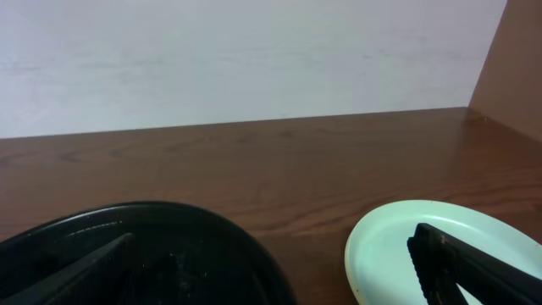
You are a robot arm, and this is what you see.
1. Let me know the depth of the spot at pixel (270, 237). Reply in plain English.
Depth: 0.325 m.
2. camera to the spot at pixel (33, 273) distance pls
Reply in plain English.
About 0.281 m from the camera.
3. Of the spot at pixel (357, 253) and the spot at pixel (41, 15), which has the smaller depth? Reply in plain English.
The spot at pixel (357, 253) is in front.
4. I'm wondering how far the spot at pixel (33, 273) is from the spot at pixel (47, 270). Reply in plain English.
About 0.012 m, straight-line.
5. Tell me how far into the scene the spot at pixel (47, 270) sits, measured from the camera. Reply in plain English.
I'd estimate 0.284 m.
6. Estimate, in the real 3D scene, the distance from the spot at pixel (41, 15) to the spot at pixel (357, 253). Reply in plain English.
My estimate is 0.620 m.
